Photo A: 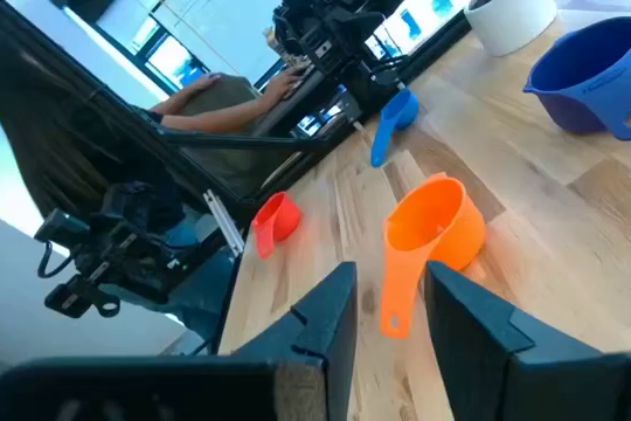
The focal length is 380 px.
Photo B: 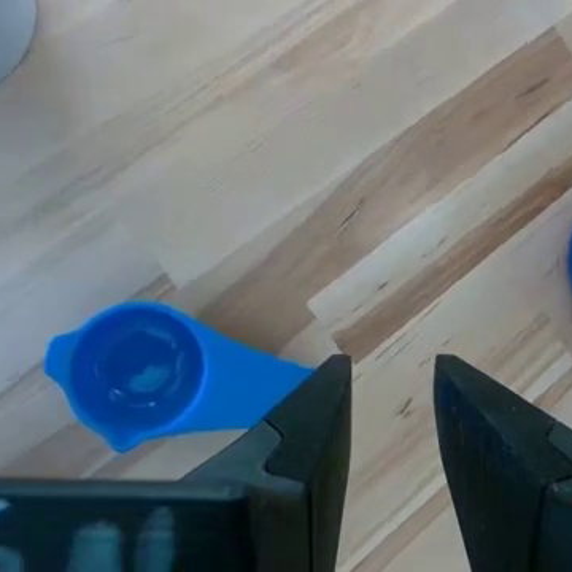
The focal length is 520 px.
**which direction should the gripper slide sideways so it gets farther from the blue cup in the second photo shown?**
right

